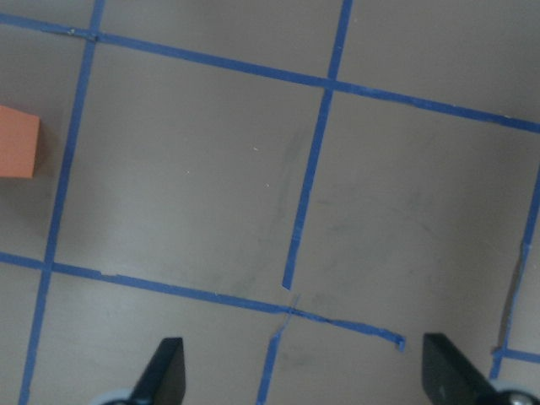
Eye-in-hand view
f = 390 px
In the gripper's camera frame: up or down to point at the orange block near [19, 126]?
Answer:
up
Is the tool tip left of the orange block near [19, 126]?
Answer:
no
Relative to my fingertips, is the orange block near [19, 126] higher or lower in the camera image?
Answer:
higher
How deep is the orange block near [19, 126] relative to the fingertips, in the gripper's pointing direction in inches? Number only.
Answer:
8.6
